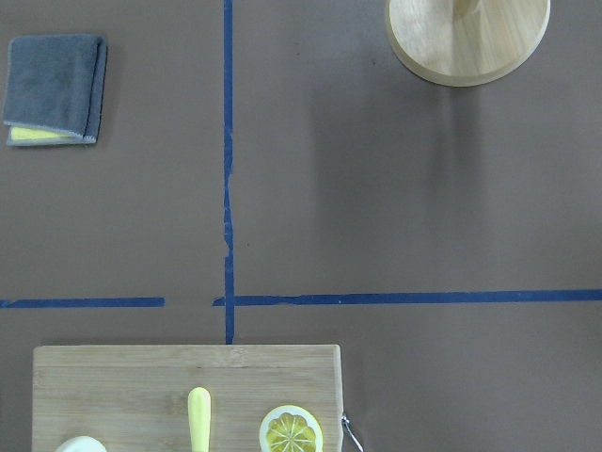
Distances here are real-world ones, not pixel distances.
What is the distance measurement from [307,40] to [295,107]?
0.074 m

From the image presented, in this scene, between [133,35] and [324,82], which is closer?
[324,82]

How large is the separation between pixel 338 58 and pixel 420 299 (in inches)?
10.15

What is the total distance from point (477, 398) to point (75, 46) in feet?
1.858

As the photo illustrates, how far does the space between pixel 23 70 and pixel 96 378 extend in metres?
0.367

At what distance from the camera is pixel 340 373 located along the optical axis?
411 mm

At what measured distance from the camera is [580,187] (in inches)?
15.51

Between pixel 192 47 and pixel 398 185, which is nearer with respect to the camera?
pixel 398 185

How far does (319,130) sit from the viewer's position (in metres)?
0.448

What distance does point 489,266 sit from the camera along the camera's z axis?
0.403 m

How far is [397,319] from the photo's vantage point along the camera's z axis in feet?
1.360

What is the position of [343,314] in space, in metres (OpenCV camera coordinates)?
(0.042, 0.088, 0.425)

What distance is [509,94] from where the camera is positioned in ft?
1.359

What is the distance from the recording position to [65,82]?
498 mm

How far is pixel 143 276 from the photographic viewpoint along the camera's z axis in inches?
18.50

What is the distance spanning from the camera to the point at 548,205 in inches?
15.67

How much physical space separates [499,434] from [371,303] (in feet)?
0.527

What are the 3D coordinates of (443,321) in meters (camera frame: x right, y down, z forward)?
(0.133, 0.091, 0.406)

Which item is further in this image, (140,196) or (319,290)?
(140,196)

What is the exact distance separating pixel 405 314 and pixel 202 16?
1.274ft

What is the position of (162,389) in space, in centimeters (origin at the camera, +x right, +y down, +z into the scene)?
(-13.9, 16.5, 43.4)
